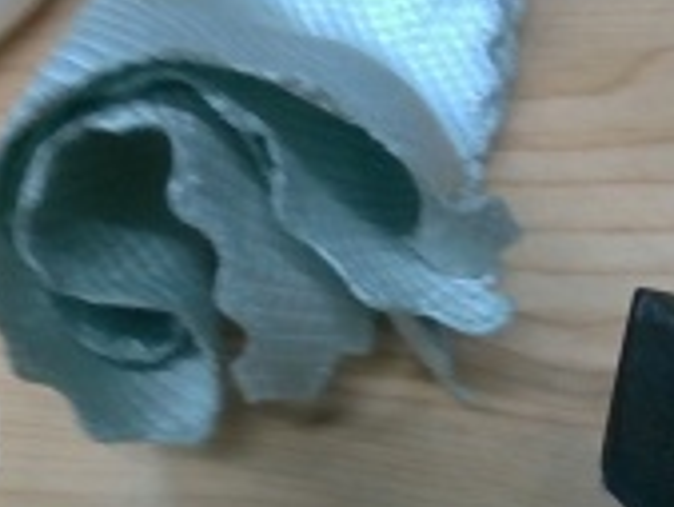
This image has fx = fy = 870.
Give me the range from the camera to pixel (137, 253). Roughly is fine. Roughly 5 inches.
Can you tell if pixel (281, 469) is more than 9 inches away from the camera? no
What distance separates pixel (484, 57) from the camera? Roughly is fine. About 7 inches.
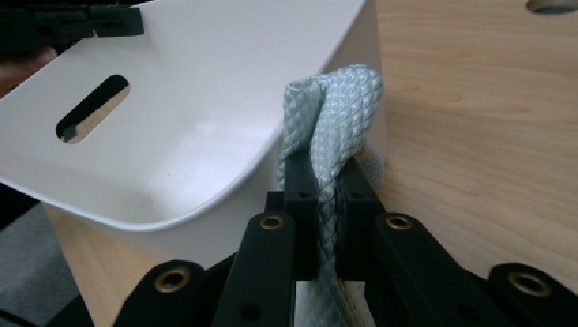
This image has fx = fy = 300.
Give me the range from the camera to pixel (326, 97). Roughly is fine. Roughly 4 inches.
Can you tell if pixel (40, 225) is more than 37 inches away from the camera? yes
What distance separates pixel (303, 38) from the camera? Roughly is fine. About 9 inches.
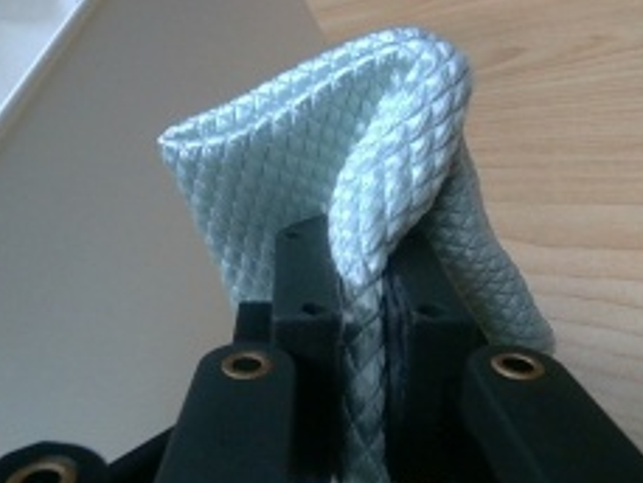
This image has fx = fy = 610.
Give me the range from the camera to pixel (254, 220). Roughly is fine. Roughly 4 inches.
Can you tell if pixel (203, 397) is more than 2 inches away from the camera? yes
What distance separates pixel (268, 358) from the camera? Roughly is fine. About 3 inches.
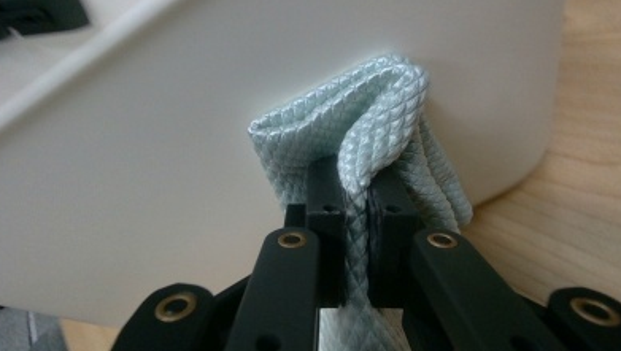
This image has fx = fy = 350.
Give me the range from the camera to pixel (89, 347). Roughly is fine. Roughly 10 inches.
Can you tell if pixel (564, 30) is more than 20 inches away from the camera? no
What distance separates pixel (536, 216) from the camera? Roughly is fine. About 6 inches.
